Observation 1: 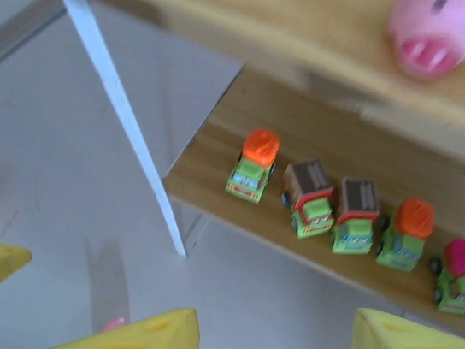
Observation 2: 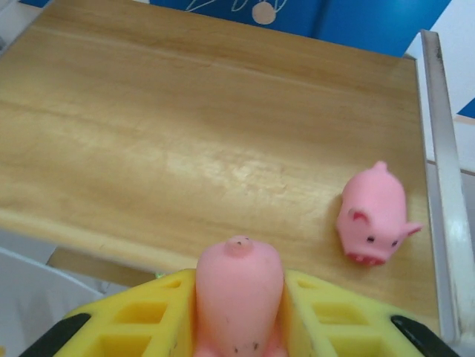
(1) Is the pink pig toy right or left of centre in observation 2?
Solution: Right
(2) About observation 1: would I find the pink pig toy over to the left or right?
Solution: Right
